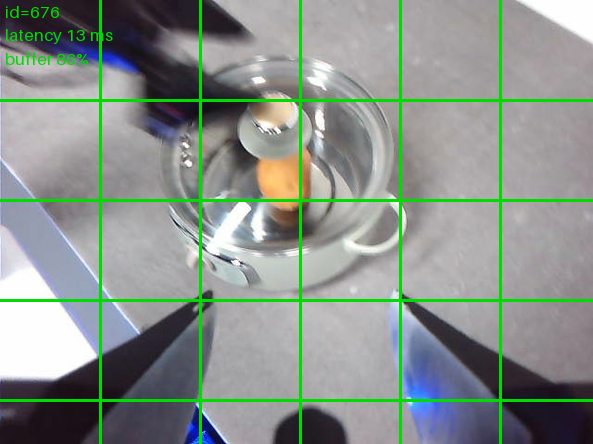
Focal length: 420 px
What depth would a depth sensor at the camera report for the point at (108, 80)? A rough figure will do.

Depth: 0.65 metres.

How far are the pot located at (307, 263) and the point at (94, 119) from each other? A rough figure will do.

It's about 0.42 metres.

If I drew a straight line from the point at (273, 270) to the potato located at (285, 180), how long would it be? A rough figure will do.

Roughly 0.10 metres in a straight line.

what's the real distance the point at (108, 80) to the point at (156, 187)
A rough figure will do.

Somewhere around 0.21 metres.

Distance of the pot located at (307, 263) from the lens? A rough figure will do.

Somewhere near 0.41 metres.

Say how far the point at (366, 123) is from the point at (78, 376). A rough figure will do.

It's about 0.41 metres.

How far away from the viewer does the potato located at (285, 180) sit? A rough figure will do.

I'd estimate 0.46 metres.

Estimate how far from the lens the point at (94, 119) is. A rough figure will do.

Somewhere near 0.62 metres.

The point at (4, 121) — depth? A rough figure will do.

I'd estimate 0.62 metres.

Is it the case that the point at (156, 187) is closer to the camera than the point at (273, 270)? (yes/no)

No

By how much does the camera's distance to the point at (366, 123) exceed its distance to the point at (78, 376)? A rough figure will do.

It's 0.37 metres deeper.

